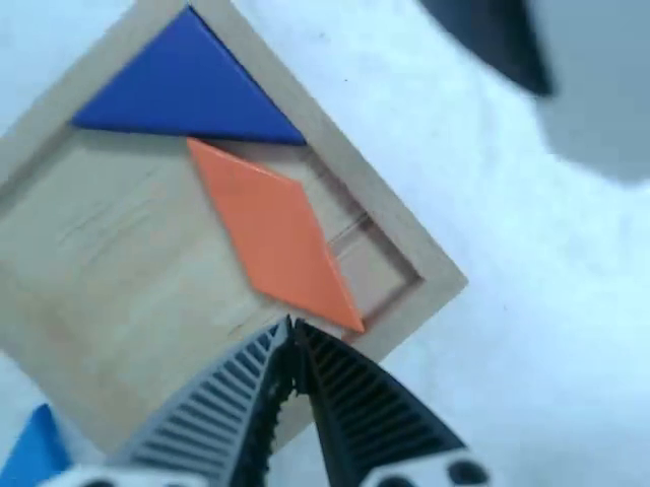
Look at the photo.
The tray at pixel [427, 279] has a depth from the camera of 0.137m.
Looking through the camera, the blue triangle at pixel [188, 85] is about 0.127m away.
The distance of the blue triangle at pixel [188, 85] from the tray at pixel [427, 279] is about 0.088m.
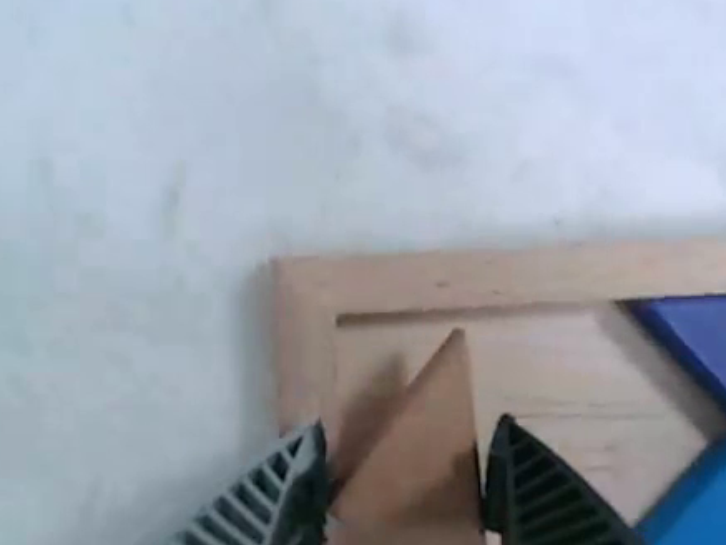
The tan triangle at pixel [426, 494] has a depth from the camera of 0.113m.
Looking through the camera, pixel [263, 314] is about 0.127m away.
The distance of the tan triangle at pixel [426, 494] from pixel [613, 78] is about 0.081m.
